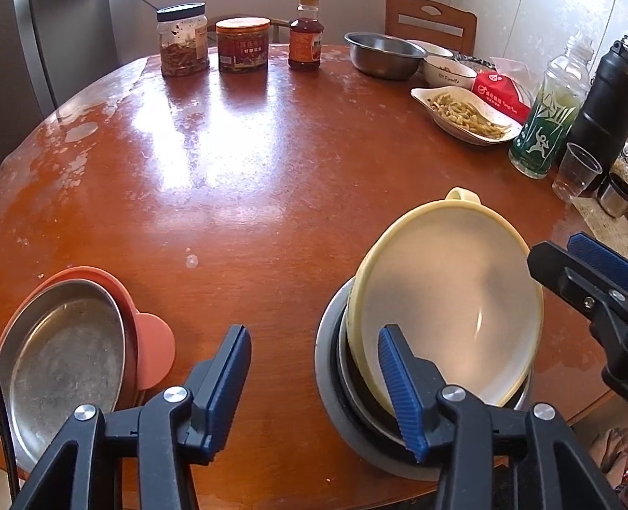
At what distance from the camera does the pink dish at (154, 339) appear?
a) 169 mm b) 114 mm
a) 169 mm
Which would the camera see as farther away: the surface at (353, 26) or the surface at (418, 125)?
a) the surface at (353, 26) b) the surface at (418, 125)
a) the surface at (353, 26)
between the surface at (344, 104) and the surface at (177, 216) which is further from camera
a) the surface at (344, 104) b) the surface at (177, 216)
a) the surface at (344, 104)
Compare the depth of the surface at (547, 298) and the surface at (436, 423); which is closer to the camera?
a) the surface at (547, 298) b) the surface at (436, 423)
b) the surface at (436, 423)
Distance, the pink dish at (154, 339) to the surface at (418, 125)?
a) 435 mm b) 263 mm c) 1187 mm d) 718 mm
a) 435 mm
